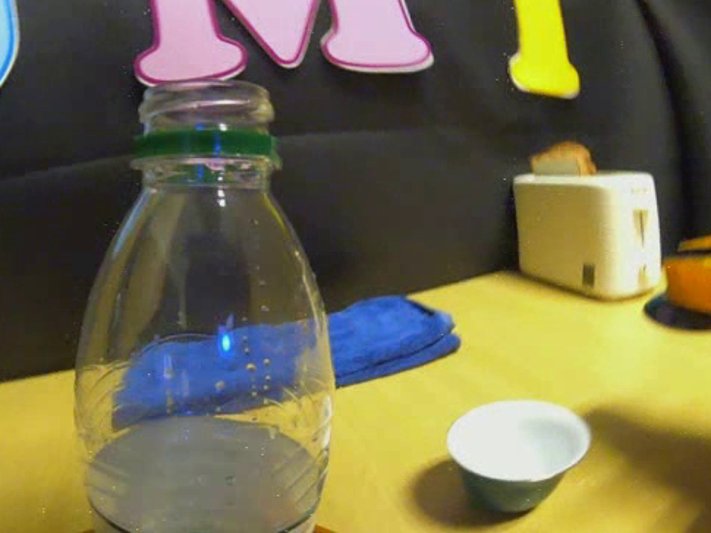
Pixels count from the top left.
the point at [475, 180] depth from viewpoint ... 64 centimeters
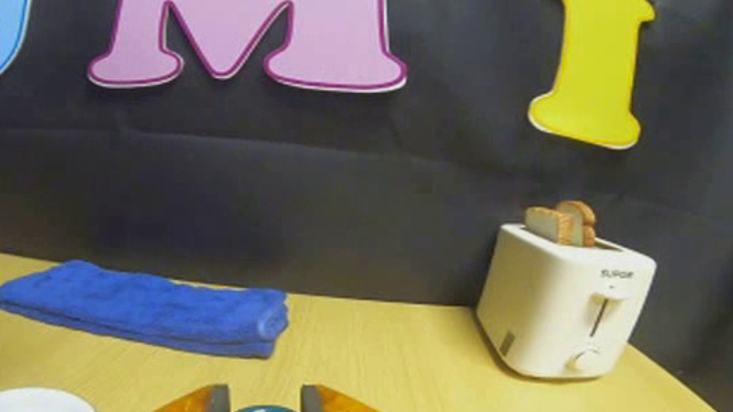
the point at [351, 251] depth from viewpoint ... 58 centimeters
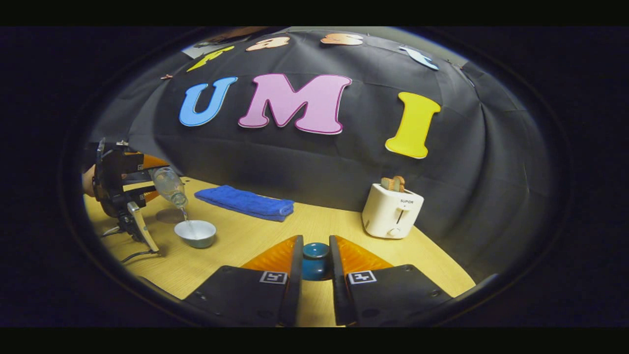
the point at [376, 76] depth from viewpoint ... 49 centimeters
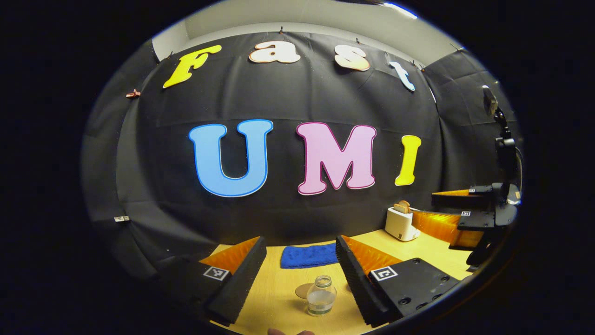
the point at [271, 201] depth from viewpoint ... 55 centimeters
